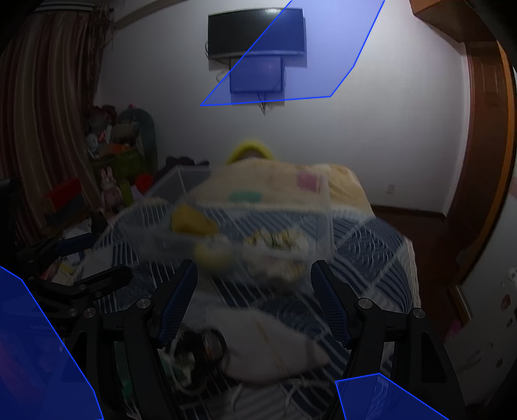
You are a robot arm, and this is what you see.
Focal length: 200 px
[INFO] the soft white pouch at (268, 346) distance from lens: 14.2 centimetres.
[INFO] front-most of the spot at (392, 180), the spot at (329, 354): The spot at (329, 354).
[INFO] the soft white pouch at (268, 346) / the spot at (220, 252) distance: 9.9 centimetres.
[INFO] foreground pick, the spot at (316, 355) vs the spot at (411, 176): The spot at (316, 355).
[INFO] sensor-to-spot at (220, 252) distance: 19.2 centimetres.
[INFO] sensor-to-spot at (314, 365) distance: 13.6 centimetres.
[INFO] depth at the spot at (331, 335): 16.7 centimetres.
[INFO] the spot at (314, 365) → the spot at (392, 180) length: 184.2 centimetres.
